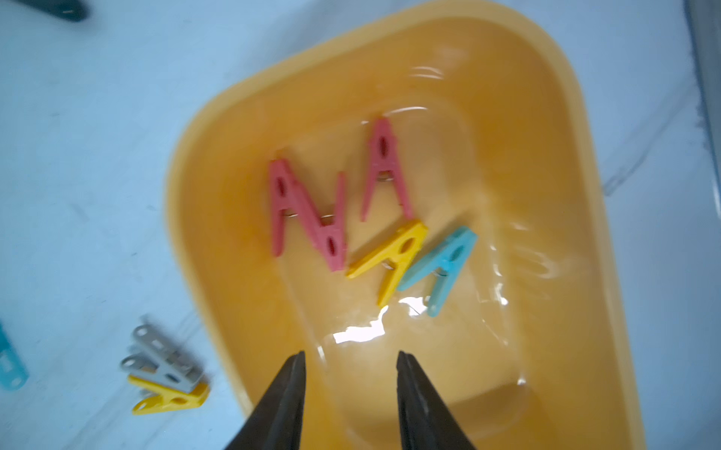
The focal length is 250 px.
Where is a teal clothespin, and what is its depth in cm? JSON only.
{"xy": [447, 258], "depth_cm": 15.2}
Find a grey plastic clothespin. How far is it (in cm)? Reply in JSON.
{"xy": [159, 364], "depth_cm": 18.0}
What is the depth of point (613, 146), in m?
0.15
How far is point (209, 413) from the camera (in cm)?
18.8
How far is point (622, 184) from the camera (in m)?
0.15
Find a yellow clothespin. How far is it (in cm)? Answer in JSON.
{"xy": [399, 249], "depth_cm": 15.2}
